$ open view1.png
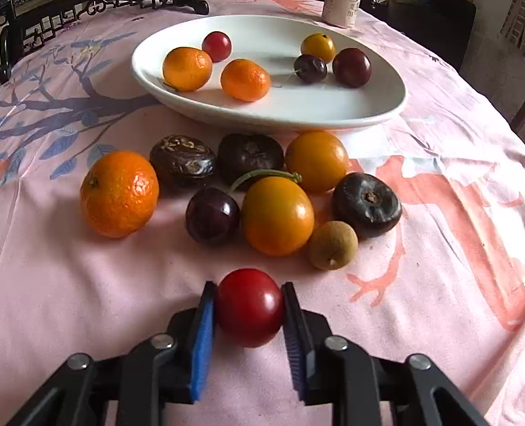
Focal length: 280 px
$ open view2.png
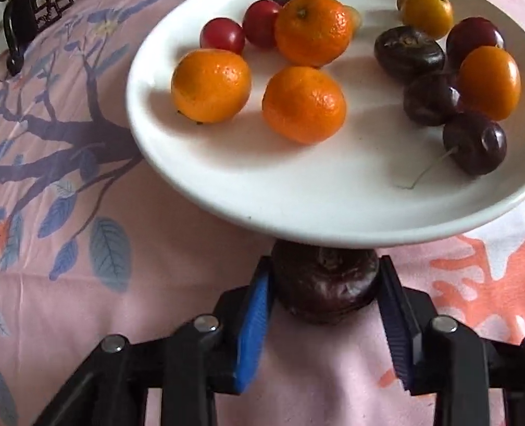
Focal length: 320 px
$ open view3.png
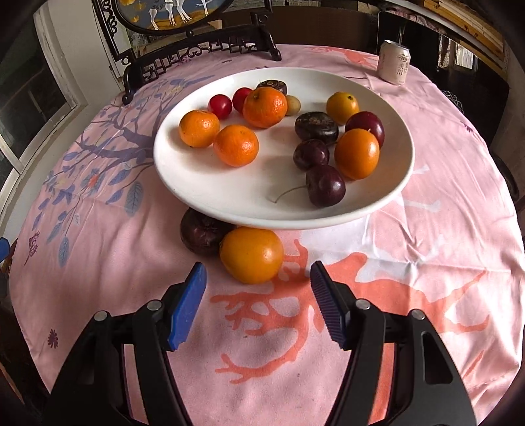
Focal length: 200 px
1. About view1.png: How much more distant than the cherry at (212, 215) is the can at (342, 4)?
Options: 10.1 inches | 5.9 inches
10.1 inches
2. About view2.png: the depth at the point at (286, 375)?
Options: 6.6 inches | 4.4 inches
4.4 inches
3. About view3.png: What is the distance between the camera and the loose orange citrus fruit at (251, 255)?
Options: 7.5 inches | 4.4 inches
4.4 inches
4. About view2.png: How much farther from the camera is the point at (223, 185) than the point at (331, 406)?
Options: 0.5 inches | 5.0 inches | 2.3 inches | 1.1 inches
1.1 inches
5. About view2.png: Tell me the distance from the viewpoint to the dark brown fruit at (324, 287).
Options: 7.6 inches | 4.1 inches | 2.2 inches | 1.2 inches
4.1 inches
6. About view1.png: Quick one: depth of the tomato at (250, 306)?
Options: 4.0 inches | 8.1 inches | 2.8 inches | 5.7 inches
4.0 inches
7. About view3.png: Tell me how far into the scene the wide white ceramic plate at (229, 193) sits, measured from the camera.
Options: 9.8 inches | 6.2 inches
6.2 inches
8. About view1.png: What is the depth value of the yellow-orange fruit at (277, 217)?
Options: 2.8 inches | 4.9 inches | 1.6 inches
4.9 inches
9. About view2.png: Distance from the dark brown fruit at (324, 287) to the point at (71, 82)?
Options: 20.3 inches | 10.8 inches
10.8 inches
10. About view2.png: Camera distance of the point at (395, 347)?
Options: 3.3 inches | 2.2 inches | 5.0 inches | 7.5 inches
3.3 inches
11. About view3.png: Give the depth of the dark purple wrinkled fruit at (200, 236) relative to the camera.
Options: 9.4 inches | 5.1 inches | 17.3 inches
5.1 inches
